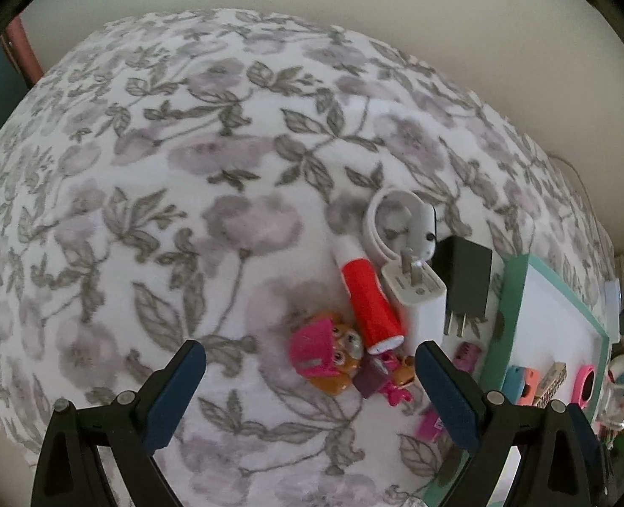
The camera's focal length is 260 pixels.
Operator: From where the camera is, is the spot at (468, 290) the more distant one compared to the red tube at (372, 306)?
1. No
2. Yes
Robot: 2
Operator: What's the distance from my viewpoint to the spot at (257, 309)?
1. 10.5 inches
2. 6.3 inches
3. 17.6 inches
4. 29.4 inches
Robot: 2
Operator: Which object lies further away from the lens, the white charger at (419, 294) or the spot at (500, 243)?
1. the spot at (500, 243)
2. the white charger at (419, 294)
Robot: 1
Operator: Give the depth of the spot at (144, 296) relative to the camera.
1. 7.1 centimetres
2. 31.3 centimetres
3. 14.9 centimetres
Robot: 3
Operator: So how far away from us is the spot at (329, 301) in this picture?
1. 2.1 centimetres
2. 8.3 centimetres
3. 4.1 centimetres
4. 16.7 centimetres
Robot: 4
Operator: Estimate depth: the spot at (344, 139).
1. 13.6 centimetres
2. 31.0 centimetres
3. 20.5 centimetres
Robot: 3
